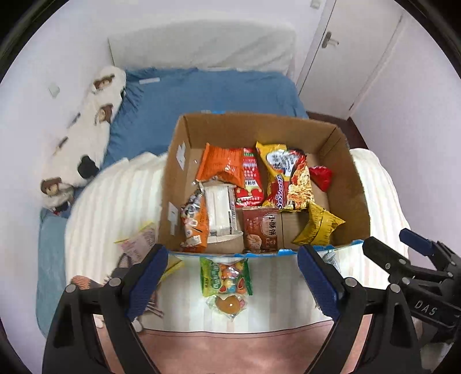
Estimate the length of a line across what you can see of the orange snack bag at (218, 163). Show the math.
True size ≈ 8.6 cm
Opposite edges: (201, 161), (243, 168)
Apparent size = sqrt((243 - 201)^2 + (168 - 161)^2) = 43 px
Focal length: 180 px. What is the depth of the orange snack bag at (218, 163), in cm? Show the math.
Distance = focal length * true size / apparent size = 180 * 8.6 / 43 = 36.0 cm
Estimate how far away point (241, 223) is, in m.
0.33
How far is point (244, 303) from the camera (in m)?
0.28
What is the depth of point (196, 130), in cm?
33.9
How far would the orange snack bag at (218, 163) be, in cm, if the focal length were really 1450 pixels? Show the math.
Distance = focal length * true size / apparent size = 1450 * 8.6 / 43 = 290.0 cm
